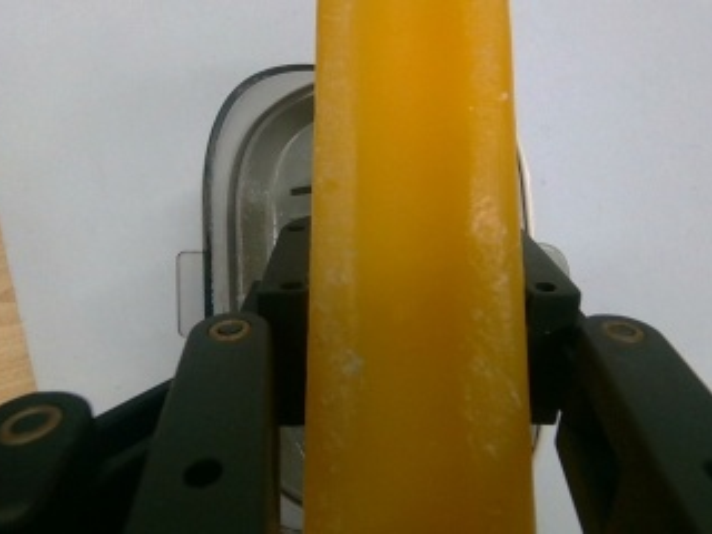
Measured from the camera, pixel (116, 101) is 17.4 cm away.
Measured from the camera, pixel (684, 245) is 18.8 cm away.
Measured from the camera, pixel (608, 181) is 18.7 cm away.
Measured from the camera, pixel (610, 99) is 19.1 cm away.
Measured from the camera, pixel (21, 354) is 17.9 cm away.
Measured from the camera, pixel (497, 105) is 7.9 cm away.
